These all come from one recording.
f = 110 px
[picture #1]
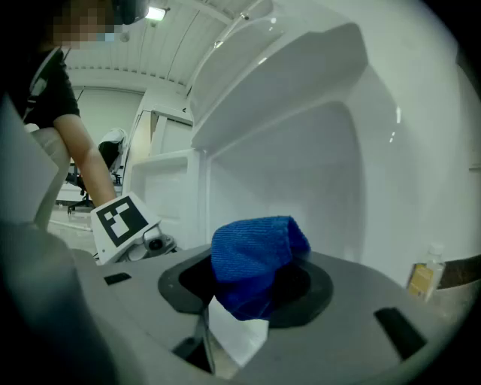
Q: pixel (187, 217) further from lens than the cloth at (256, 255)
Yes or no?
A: Yes.
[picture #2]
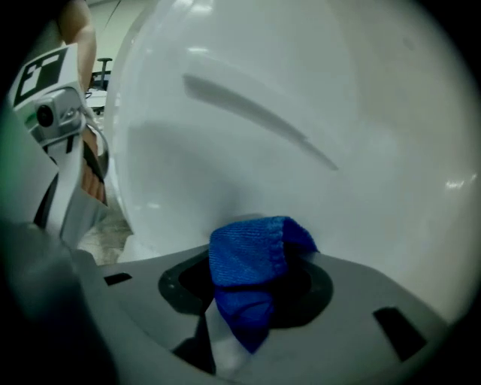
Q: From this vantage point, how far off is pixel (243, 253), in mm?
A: 72
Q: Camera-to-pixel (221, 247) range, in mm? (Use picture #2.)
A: 78
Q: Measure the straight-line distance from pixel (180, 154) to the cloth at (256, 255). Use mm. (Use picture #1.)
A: 264
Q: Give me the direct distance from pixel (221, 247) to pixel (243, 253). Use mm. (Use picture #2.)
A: 17
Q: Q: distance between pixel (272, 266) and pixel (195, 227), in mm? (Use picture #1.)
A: 198
